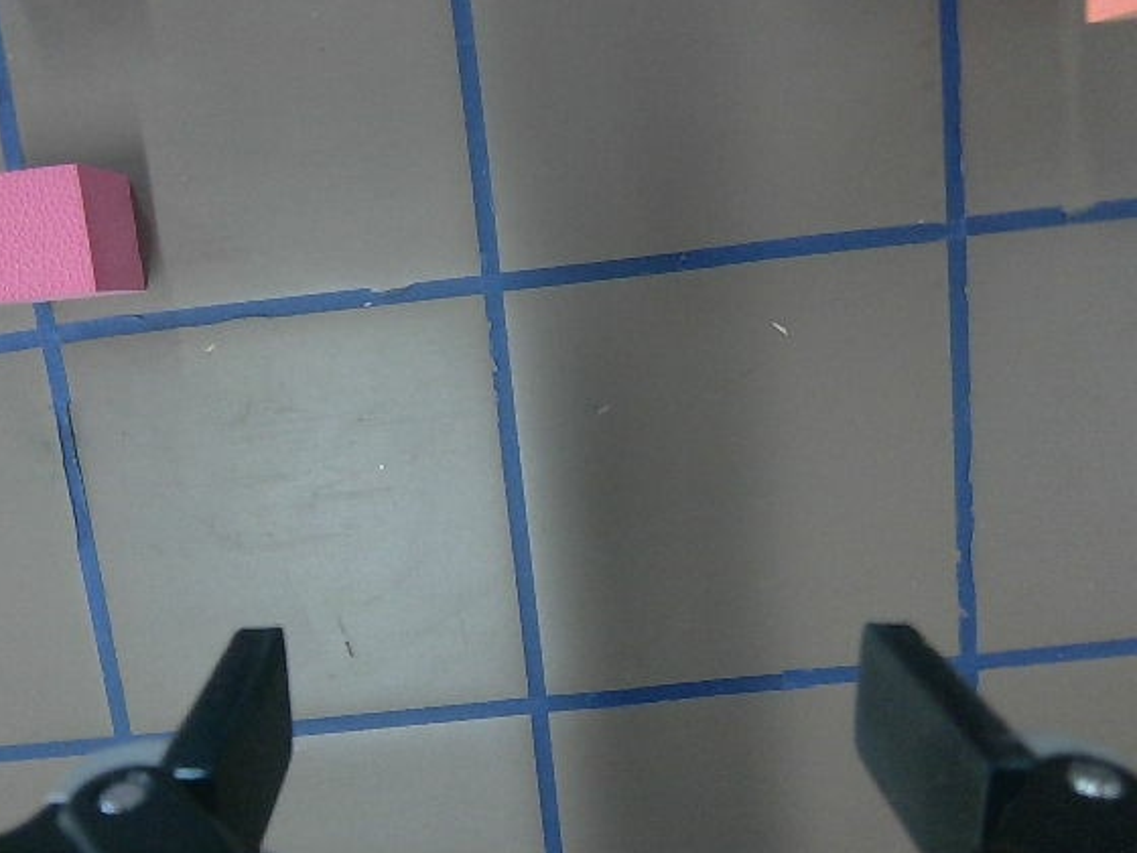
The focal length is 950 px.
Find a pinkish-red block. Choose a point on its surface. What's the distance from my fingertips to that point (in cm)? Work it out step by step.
Where the fingertips would meet: pixel (572, 641), depth ~ 15.9 cm
Pinkish-red block: pixel (47, 232), depth ~ 44.5 cm
Ahead = object depth - fingertip depth = 44.5 - 15.9 = 28.6 cm
Right of the fingertips ~ -22.5 cm
Down from the fingertips ~ -12.2 cm
Distance = sqrt(ahead**2 + right**2 + down**2) = sqrt(28.6**2 + (-22.5)**2 + (-12.2)**2) = 38.4 cm
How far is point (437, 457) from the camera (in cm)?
51.8
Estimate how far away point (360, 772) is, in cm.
55.1
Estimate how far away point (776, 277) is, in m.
0.495
